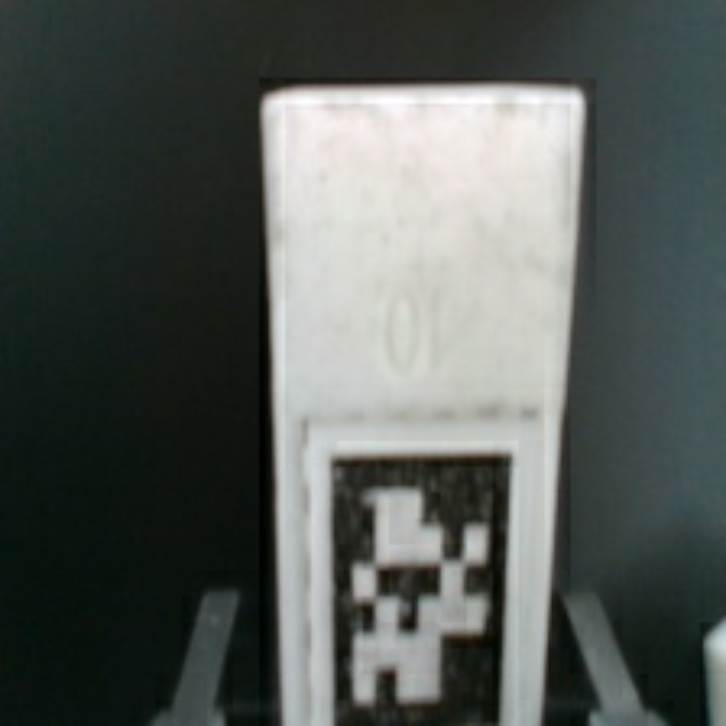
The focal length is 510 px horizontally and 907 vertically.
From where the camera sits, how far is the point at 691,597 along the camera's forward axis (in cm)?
13.4

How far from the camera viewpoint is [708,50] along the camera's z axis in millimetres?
119
